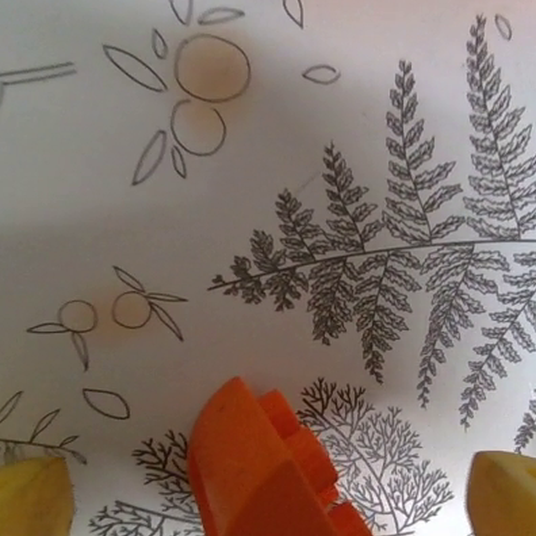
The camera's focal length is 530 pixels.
<question>What's the spacing between the jaw tips and the red-orange brick seen at (274, 508)? Give it in m.</question>
<answer>0.016</answer>
